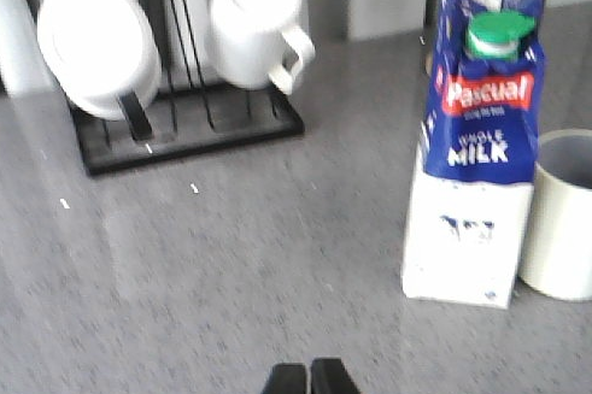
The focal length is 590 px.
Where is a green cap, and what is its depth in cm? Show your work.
Position in the image: (494, 34)
Opposite edges: (467, 34), (525, 34)
Size in pixels = 525 - 467 = 58 px
Real size ≈ 3.1 cm
Depth = focal length * real size / size in pixels = 590 * 3.1 / 58 = 31.5 cm
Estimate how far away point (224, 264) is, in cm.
47.9
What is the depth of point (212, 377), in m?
0.392
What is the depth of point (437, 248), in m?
0.413
